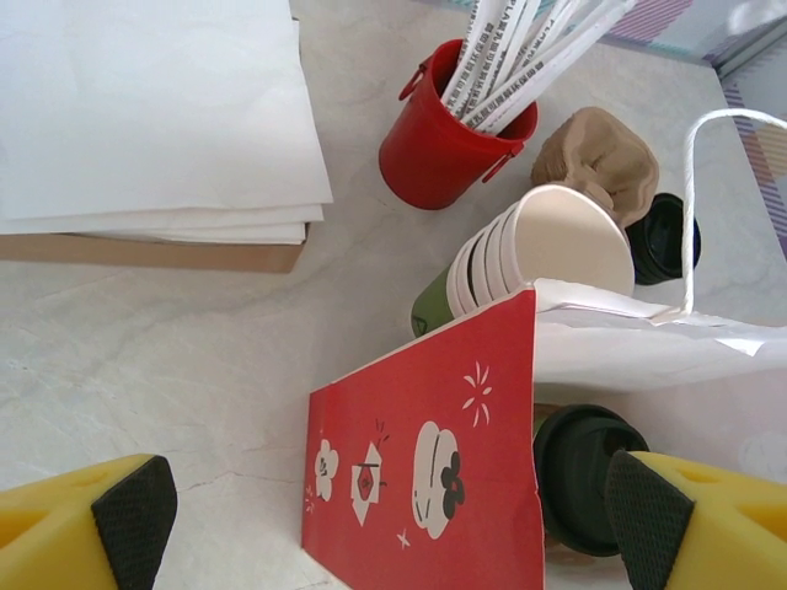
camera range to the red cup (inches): 15.4
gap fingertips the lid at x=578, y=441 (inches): 9.1
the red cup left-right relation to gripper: right
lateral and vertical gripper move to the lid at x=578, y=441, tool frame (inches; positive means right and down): (4.5, 5.2)
